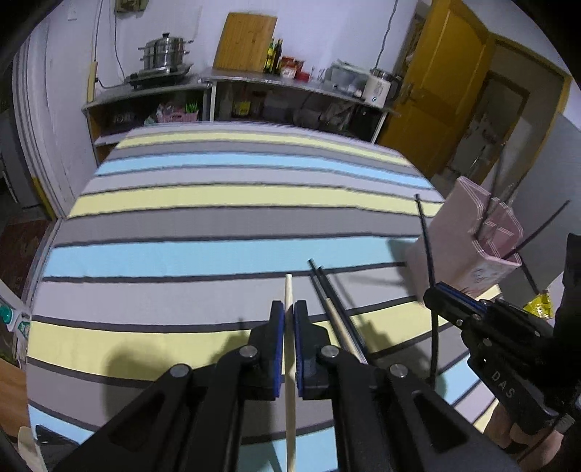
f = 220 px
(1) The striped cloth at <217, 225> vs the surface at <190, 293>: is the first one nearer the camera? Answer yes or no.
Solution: No.
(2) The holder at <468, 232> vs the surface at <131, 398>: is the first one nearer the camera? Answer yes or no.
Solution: No.
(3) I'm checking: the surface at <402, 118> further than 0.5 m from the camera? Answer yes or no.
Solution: Yes.
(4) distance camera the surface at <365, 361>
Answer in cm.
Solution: 18.4
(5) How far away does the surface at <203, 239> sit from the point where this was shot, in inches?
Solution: 9.3
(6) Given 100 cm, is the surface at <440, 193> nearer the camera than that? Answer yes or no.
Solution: No.
